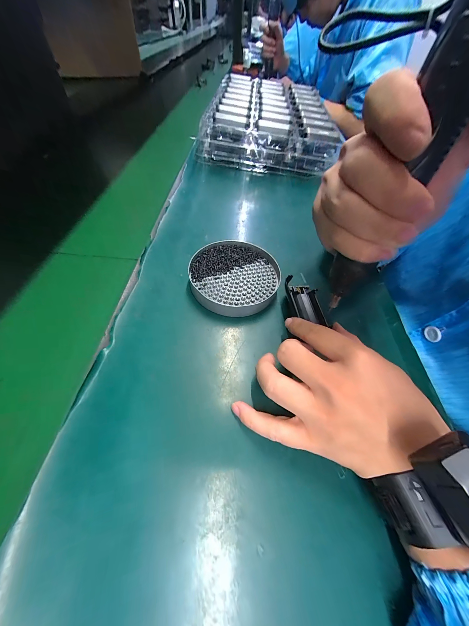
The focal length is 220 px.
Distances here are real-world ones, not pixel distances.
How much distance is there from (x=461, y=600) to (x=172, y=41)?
2.835 meters

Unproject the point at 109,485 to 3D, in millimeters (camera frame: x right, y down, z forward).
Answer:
(-92, 126, 160)

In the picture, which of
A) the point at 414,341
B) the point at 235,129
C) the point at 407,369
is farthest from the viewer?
the point at 235,129

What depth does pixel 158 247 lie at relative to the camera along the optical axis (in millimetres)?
308

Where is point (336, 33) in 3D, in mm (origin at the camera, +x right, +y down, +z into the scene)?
(324, -884, 692)

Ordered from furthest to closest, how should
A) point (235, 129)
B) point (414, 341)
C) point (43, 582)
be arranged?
point (235, 129)
point (414, 341)
point (43, 582)

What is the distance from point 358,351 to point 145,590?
20.3cm

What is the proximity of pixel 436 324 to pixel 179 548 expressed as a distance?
33.6 cm

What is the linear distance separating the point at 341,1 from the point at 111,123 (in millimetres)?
903

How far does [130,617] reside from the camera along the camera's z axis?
13.0 centimetres

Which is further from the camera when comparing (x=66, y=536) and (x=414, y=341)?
(x=414, y=341)

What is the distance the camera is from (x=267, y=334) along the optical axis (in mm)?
247

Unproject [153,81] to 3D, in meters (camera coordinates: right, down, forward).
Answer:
(-0.347, -0.988, 0.934)

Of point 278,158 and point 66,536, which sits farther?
point 278,158

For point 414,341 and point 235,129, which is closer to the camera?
point 414,341

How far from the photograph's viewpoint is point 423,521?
0.424 ft

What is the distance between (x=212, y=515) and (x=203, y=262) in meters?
0.247

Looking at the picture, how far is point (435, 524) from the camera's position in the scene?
126 millimetres

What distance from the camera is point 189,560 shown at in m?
0.144

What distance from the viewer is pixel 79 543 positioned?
140 mm

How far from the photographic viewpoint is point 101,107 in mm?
860

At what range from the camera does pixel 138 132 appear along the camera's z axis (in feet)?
3.406

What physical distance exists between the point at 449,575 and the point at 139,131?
146.3 centimetres
